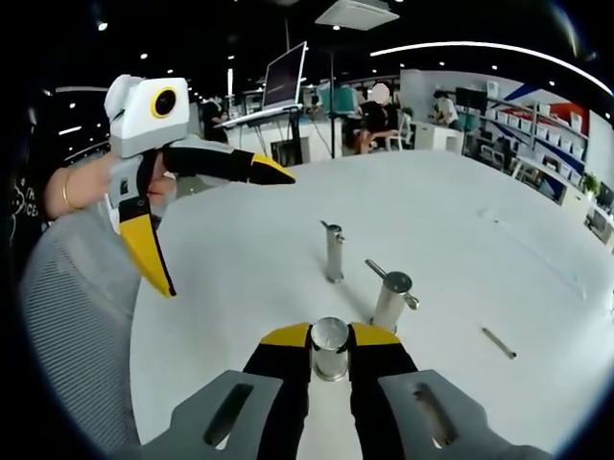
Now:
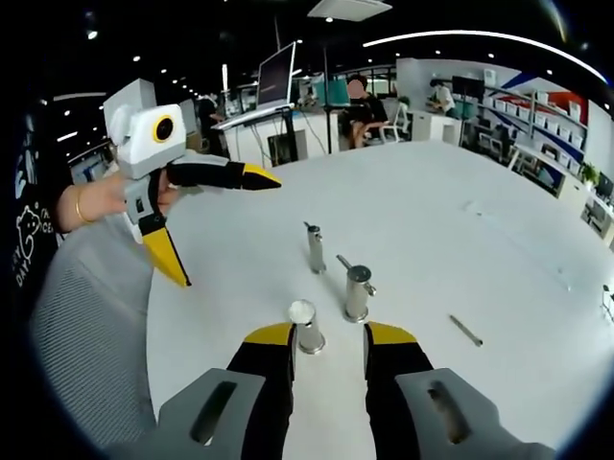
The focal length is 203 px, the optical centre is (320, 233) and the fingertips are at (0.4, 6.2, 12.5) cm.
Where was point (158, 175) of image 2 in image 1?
[153, 159]
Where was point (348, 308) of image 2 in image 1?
[376, 324]
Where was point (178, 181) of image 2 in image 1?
[176, 168]
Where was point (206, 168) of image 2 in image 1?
[209, 154]
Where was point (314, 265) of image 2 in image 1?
[329, 274]
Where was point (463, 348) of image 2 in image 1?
[496, 361]
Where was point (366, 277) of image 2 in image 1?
[406, 286]
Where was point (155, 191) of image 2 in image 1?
[148, 177]
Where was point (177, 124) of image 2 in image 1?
[181, 98]
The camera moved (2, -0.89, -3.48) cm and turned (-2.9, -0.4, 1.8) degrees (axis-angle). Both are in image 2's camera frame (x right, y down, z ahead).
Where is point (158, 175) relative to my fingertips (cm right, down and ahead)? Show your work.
Same point in image 1: (153, 159)
Lens distortion: too large to triangulate
Depth by eye ≈ 15.6 cm
Right of the camera ≈ -16.9 cm
Down from the camera ≈ -6.0 cm
From the fingertips = (right, down, depth) - fingertips = (-16.9, -6.0, 15.6) - (0.4, 6.2, 12.5) = (-17.3, -12.2, 3.1) cm
Between the fingers? no
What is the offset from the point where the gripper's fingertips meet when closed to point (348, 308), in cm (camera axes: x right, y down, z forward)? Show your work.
Same point in image 1: (376, 324)
Lens distortion: too large to triangulate
Depth by eye ≈ 18.2 cm
Right of the camera ≈ 2.7 cm
Down from the camera ≈ 7.1 cm
From the fingertips = (right, down, depth) - fingertips = (2.7, 7.1, 18.2) - (0.4, 6.2, 12.5) = (2.3, 0.9, 5.7) cm
Between the fingers? no
